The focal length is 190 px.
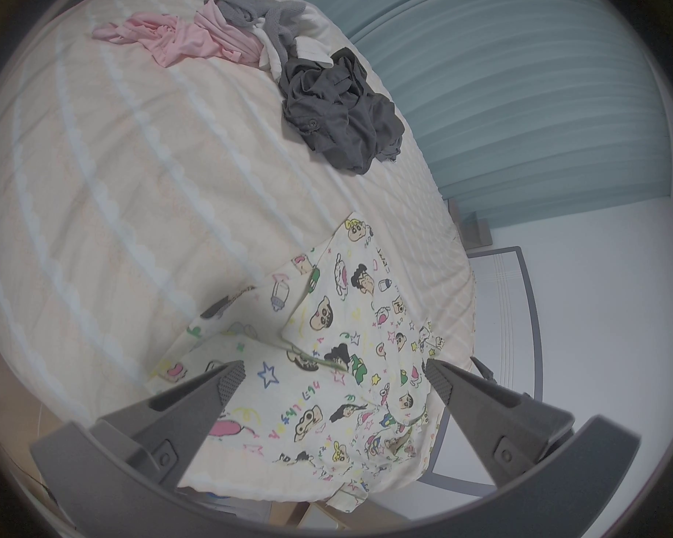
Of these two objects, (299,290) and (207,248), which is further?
(299,290)

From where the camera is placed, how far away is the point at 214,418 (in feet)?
0.193

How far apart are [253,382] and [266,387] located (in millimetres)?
17

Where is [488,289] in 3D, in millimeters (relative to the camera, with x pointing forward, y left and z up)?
(1005, -964, -128)

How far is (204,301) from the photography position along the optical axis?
0.159 m

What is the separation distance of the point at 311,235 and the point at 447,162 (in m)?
1.431

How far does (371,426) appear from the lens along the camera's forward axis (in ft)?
0.965

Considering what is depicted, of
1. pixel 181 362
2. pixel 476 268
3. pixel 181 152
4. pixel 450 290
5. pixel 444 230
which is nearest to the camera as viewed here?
pixel 181 362

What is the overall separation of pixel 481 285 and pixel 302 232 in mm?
1285

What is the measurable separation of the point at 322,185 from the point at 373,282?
0.636ft

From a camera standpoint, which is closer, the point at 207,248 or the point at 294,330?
the point at 207,248

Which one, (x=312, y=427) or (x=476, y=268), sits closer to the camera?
(x=312, y=427)

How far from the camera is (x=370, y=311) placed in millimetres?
324

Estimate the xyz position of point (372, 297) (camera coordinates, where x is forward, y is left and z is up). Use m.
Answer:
(0.334, -0.065, -0.051)

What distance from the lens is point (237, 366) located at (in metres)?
0.084

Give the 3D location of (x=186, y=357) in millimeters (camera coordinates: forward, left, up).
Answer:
(125, 128, -75)

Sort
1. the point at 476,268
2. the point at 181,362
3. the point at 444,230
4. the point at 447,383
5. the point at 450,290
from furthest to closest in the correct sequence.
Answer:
the point at 476,268 > the point at 444,230 > the point at 450,290 > the point at 181,362 > the point at 447,383

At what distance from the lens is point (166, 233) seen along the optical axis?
13.8 cm

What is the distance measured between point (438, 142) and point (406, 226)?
41.84 inches

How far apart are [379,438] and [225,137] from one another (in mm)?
573

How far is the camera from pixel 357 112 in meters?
0.312

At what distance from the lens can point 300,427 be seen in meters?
0.164

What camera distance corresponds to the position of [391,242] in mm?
442
